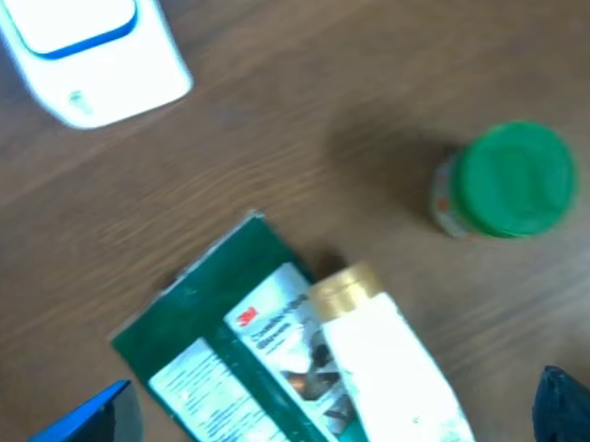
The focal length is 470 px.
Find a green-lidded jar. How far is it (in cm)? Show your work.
Position in the image: (503, 189)
Endpoints: (503, 123), (503, 237)
Apparent size = 237 - 123 = 114 px
Real size ~ 6.5 cm
Distance = focal length * real size / apparent size = 470 * 6.5 / 114 = 26.8 cm
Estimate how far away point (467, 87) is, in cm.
35.3
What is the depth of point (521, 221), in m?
0.26
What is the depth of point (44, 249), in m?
0.34
